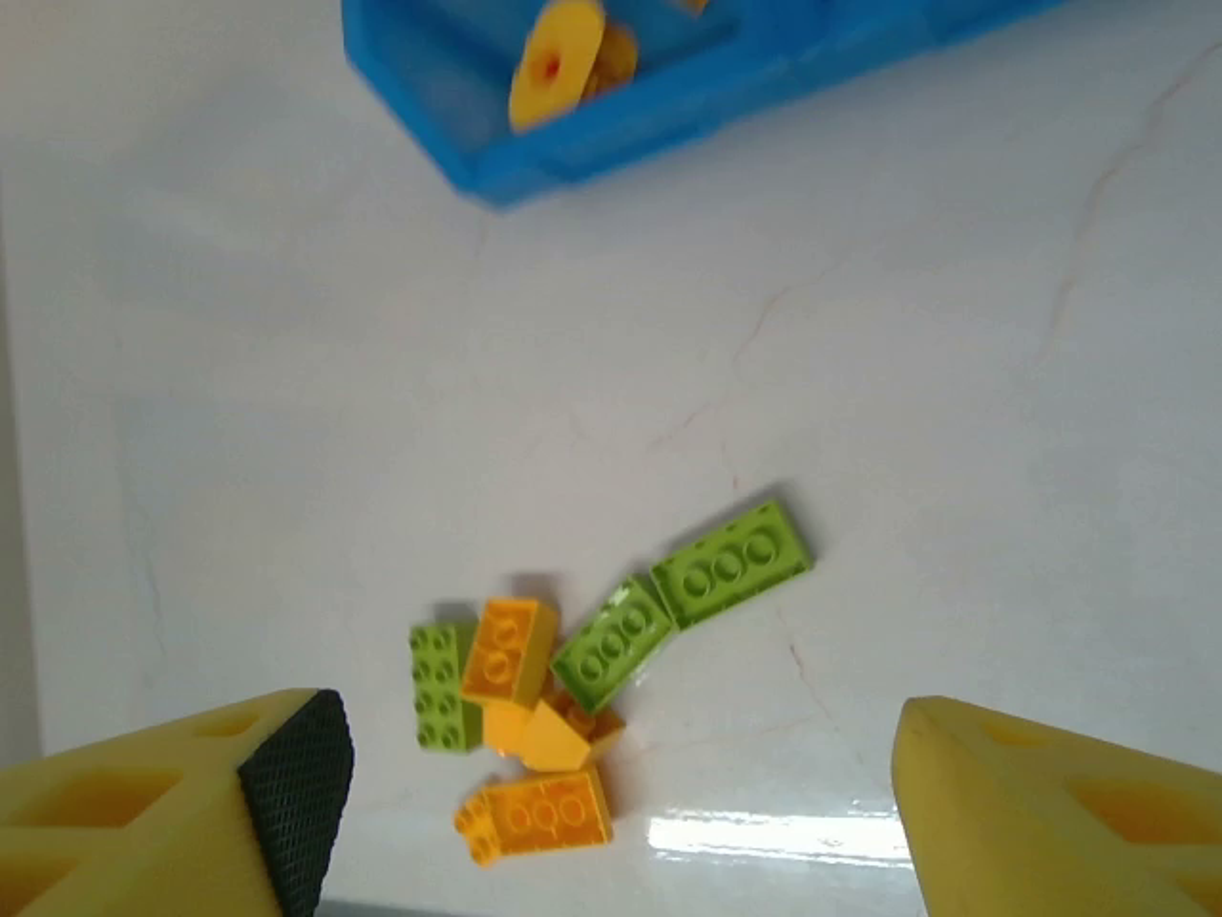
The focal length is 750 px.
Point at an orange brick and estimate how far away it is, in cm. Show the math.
Position in the image: (545, 812)
Edge pixels: (524, 778), (538, 853)
Apparent span = √((538 - 524)² + (853 - 778)²) = 76 px
Real span ≈ 3.5 cm
Depth = focal length × real span / apparent span = 750 × 3.5 / 76 = 34.5 cm
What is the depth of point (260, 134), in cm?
49.0
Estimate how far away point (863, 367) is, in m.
0.292
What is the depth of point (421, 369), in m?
0.413
